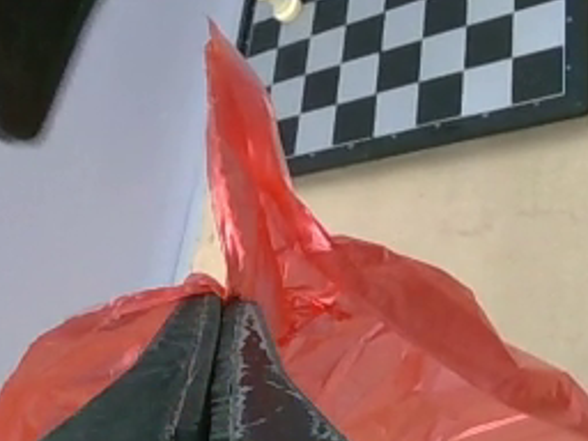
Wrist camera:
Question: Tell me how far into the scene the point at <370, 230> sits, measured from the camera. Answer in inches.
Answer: 25.1

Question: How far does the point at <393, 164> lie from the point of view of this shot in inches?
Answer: 25.5

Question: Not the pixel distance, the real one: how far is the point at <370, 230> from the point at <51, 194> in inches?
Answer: 10.0

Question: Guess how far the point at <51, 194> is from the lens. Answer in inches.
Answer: 27.5

